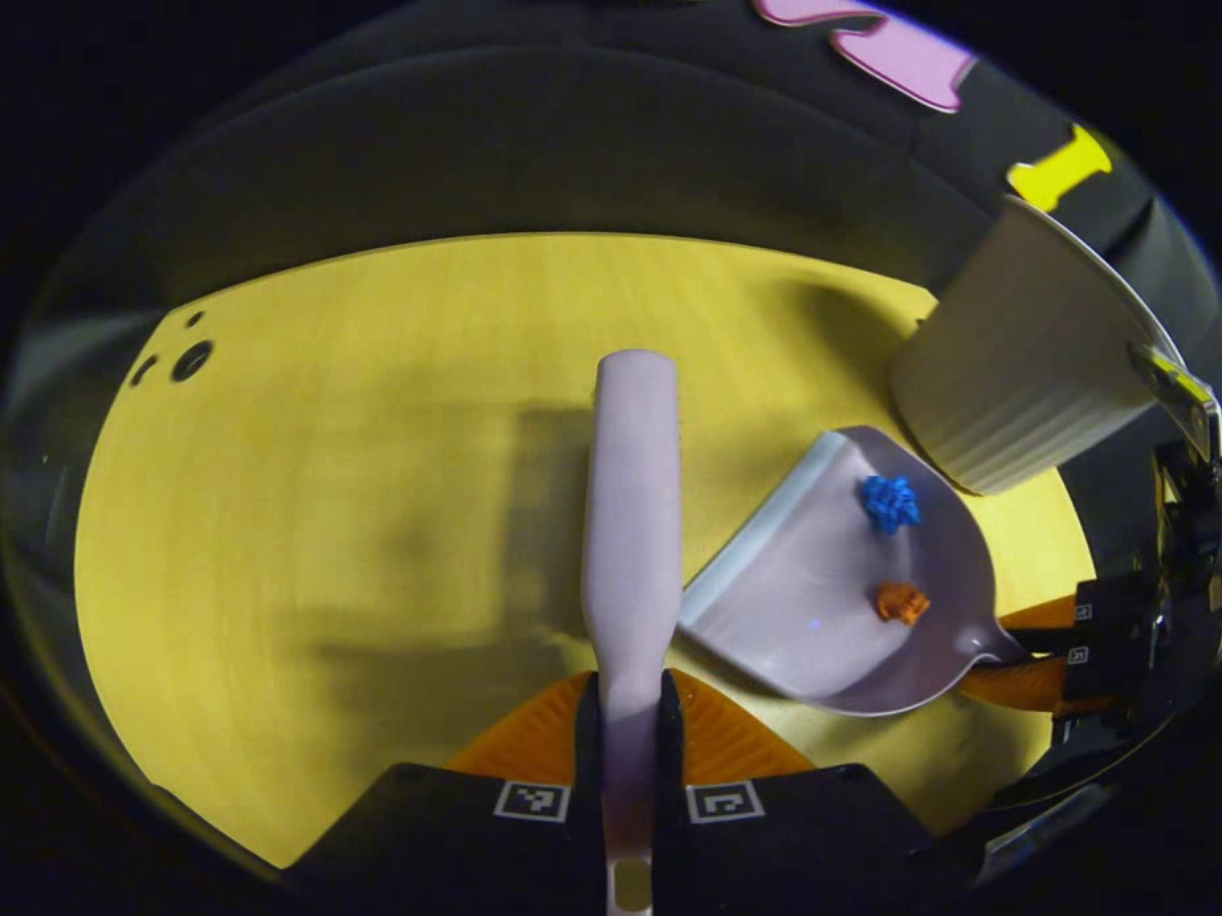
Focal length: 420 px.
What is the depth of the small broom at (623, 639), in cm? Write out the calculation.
Real span ≈ 2.5 cm
Edge pixels: (591, 639), (671, 639)
Apparent span = 671 - 591 = 80 px
Distance from the camera = focal length * real span / apparent span = 420 * 2.5 / 80 = 13.1 cm
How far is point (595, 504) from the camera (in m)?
0.142
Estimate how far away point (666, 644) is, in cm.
12.4
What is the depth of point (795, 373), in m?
0.297
